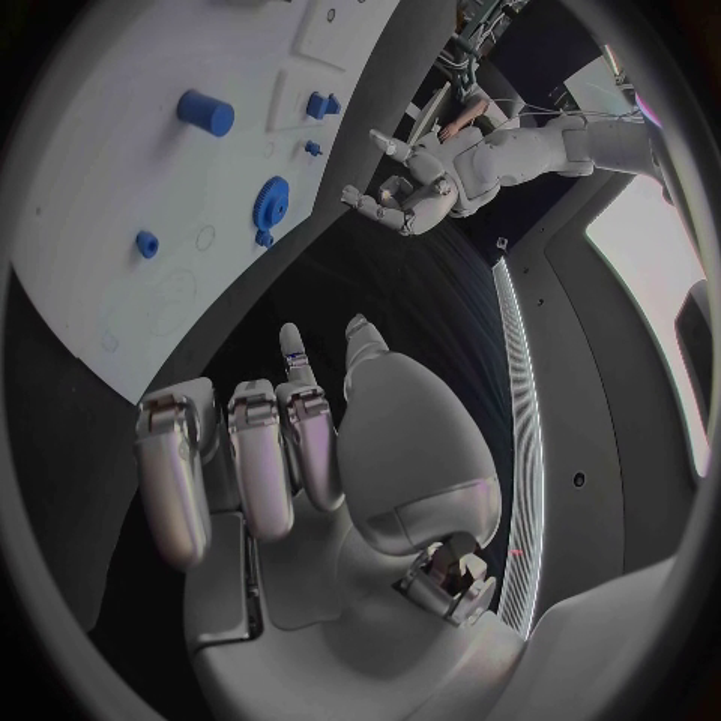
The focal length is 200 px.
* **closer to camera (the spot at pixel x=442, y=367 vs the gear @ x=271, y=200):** The gear @ x=271, y=200.
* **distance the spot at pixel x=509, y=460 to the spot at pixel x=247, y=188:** 183.4 centimeters.
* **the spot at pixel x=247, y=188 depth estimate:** 16.6 centimeters.
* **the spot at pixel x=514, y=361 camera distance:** 164.5 centimeters.
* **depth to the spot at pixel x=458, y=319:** 134.8 centimeters.
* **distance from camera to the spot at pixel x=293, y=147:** 18.7 centimeters.
